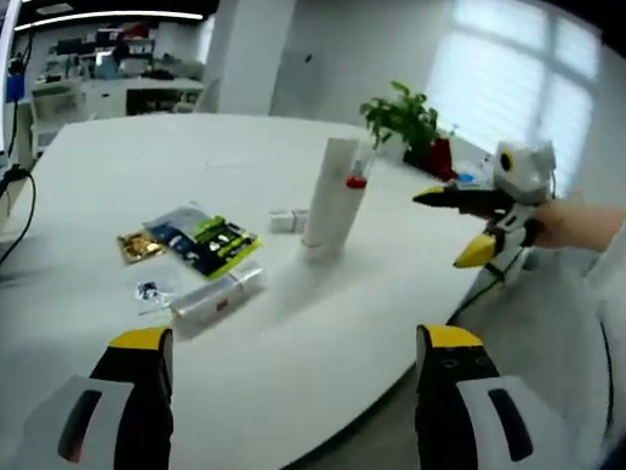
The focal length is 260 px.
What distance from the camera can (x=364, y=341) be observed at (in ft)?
0.970

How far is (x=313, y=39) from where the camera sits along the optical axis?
2880 mm

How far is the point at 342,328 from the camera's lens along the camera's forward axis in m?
0.306

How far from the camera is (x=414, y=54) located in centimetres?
209.2

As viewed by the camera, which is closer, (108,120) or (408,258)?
(408,258)

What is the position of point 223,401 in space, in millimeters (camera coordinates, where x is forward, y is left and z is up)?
(194, 78, -157)

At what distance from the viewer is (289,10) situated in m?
2.204

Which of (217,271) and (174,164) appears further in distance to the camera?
(174,164)

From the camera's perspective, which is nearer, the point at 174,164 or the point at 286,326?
the point at 286,326

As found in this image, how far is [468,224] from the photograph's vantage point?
72.1 centimetres

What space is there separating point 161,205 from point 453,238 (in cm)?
66.2

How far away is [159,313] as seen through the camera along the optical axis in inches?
9.63

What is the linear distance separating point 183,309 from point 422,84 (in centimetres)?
281.7

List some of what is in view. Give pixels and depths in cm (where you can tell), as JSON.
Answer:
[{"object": "potted green plant", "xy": [409, 126], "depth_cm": 96.4}, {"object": "clear-and-white tube", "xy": [215, 300]}, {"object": "gold packet", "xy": [141, 245], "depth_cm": 31.1}]

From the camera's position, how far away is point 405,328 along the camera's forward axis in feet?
1.070

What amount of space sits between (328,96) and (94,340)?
11.346 ft

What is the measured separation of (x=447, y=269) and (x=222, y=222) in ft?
1.435

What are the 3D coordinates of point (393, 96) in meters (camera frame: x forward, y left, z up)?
(2.432, -0.909, 1.479)
